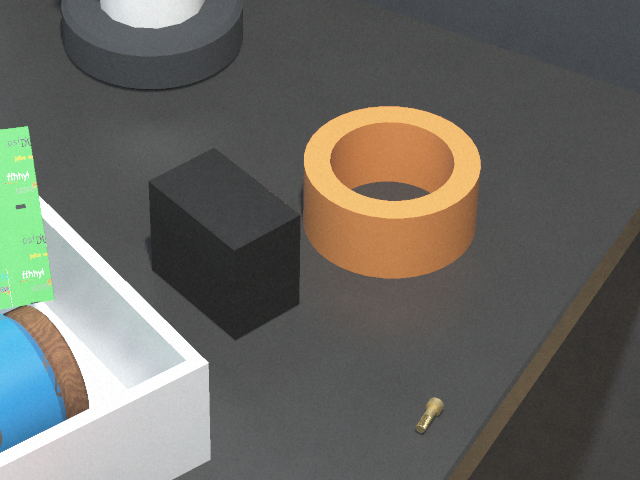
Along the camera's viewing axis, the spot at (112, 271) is 4.3 feet out.
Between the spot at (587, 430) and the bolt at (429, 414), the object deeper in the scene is the spot at (587, 430).
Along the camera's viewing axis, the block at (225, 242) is 4.4 feet out.
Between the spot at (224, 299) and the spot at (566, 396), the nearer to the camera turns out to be the spot at (224, 299).
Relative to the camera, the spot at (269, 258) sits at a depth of 4.5 feet.
